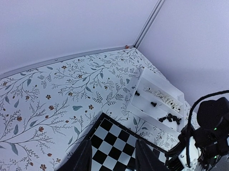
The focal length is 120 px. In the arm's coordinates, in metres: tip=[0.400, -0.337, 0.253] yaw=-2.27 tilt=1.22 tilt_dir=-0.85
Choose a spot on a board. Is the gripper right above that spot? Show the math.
Board: at (118, 141)
Spot straight below the gripper: (78, 163)
Offset right in the image ≈ 0.103 m
Offset up in the image ≈ 0.072 m
Image right, in the arm's axes = (cos(yaw), sin(yaw)) = (cos(-2.27), sin(-2.27)) = (-0.644, -0.765)
Image up, in the arm's axes = (-sin(yaw), cos(yaw)) = (0.765, -0.644)
Move = offset right * image right + offset up * image up = 0.103 * (-0.644, -0.765) + 0.072 * (0.765, -0.644) = (-0.011, -0.125) m
Target = tip + move = (0.400, -0.337) + (-0.011, -0.125) = (0.389, -0.462) m
Distance to move = sqrt((-0.011)^2 + (-0.125)^2) = 0.125 m
Lined up (within 0.02 m)? 0.125 >= 0.02, so no
